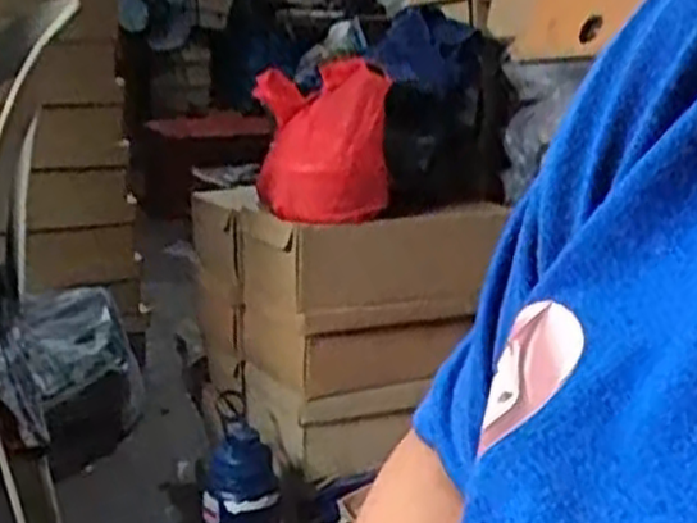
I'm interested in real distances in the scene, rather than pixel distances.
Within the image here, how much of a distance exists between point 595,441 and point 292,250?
0.932m

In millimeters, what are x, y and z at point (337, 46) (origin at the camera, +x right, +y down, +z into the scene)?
(-29, -563, 2580)

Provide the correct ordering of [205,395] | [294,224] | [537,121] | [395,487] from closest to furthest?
[395,487] < [294,224] < [537,121] < [205,395]

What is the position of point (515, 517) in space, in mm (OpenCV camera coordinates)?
(34, 51, 199)

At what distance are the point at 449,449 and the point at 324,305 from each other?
0.808 metres

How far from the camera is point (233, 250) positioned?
4.161ft

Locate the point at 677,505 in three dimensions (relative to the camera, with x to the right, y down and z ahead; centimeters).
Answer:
(6.1, 4.5, 18.3)

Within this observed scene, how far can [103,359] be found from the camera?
5.630 ft

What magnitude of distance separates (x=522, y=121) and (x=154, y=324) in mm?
1022

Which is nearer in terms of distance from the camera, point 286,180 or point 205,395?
point 286,180

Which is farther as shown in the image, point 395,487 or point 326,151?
point 326,151

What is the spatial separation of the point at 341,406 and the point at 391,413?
0.075 metres

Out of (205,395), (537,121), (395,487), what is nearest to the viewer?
(395,487)

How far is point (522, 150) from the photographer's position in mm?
1258

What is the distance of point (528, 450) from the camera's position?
0.680 feet

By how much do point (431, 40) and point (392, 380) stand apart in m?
0.438

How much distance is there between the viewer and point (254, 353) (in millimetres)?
1265

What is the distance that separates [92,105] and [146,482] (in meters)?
0.762

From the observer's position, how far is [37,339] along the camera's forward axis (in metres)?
1.642

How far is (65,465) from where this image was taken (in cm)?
161.4

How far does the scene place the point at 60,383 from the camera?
5.353 feet

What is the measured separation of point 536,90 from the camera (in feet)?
4.303

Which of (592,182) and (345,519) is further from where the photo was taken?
(345,519)
